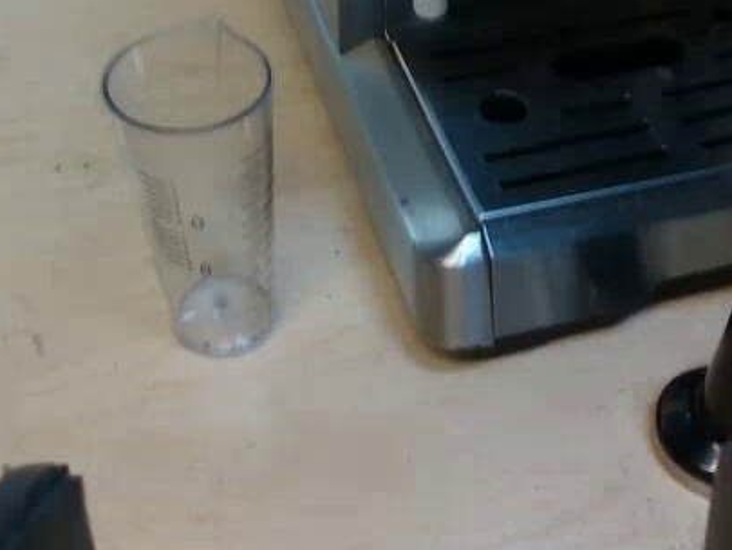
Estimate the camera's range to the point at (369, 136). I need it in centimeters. 41.6 cm
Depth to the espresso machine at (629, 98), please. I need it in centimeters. 42.1 cm
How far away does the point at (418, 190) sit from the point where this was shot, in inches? 15.4 in
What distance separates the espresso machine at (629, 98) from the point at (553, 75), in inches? 1.2 in
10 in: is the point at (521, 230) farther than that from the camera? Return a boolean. true
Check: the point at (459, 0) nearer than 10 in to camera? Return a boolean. false
